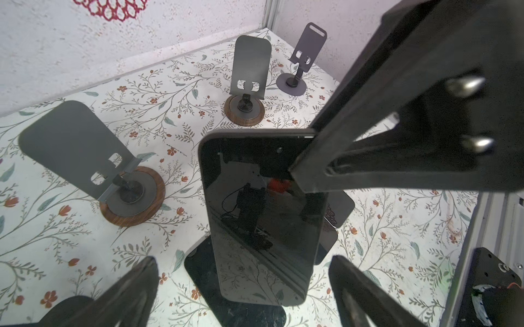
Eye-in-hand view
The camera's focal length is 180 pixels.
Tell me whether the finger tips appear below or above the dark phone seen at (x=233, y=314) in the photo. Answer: above
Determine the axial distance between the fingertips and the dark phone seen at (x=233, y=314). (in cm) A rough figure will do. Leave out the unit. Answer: 7
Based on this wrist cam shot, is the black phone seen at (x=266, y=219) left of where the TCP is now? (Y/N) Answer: N
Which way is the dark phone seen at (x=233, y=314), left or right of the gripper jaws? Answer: left
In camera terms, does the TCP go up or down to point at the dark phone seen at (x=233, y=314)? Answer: down
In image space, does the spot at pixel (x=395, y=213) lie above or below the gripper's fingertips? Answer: above
